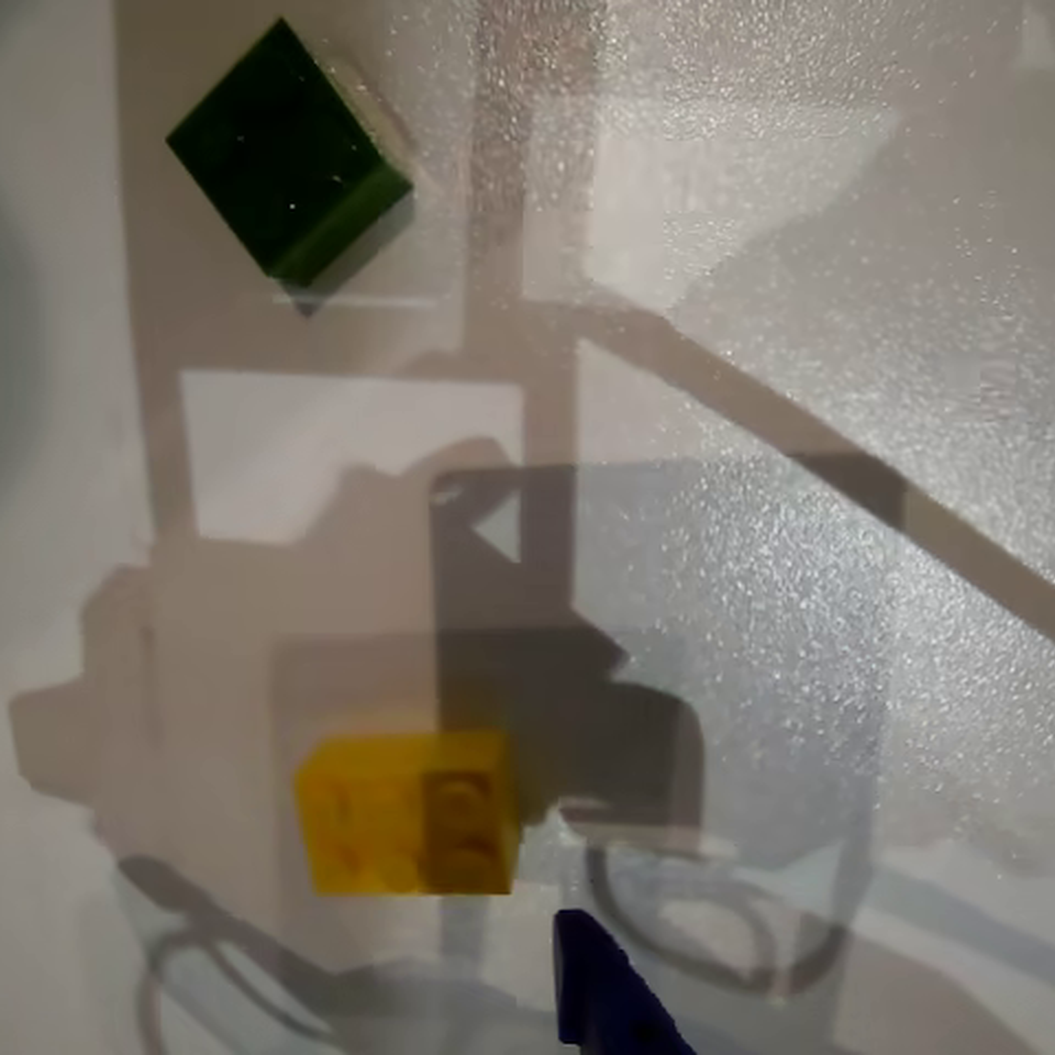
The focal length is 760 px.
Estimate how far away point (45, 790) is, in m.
0.115
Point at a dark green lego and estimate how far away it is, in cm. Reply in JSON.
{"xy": [286, 163], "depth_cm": 7.7}
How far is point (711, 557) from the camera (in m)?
0.087
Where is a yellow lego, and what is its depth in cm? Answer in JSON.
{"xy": [403, 814], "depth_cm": 9.2}
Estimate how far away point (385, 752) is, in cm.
9.7
